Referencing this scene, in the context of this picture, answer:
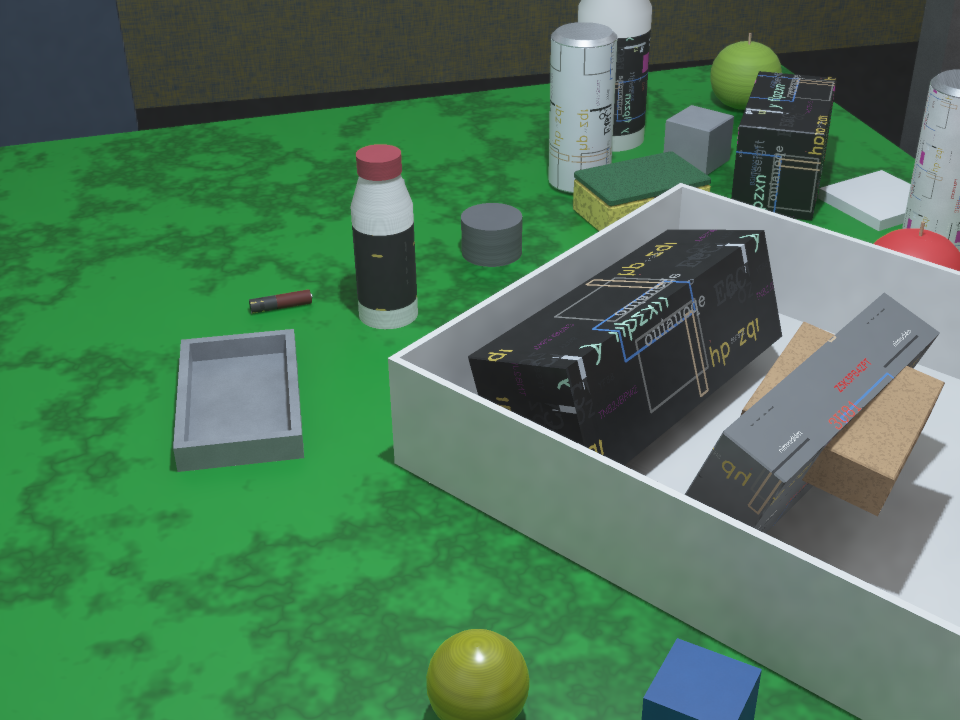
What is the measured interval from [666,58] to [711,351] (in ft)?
11.028

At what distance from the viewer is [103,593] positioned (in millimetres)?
651

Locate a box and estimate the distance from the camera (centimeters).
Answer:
(638,341), 69.5 centimeters

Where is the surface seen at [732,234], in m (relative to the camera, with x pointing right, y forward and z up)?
(0.161, 0.788, 0.080)

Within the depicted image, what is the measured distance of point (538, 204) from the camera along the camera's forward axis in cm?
103.3

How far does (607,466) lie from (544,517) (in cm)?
6.7

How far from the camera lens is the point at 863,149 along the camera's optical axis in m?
1.118

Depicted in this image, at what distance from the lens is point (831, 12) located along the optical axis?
397.1 cm

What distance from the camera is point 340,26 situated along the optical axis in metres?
3.673

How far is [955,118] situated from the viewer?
881 millimetres

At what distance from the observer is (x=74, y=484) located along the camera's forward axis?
28.67 inches

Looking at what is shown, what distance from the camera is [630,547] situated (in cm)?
63.1

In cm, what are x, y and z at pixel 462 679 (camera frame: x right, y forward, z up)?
(-0.8, 54.4, -14.0)

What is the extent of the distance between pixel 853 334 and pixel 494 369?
0.196 metres

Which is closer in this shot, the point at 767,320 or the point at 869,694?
the point at 869,694

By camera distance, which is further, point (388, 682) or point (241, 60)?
point (241, 60)

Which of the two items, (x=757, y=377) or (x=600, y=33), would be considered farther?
(x=600, y=33)

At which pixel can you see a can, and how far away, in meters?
[581,100], 0.996 meters

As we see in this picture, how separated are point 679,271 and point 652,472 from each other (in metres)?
0.123
